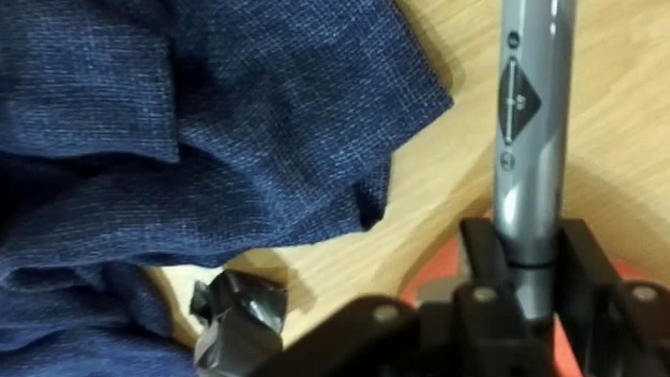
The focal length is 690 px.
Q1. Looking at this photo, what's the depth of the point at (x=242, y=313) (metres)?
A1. The point at (x=242, y=313) sits about 0.432 m away.

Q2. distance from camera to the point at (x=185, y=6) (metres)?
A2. Its depth is about 0.359 m.

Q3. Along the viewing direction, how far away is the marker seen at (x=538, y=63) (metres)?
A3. Looks like 0.137 m.

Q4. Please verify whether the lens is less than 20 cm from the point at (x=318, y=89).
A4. no

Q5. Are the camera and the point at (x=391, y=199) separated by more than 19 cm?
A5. yes

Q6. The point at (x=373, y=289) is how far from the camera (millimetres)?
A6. Approximately 438 mm.

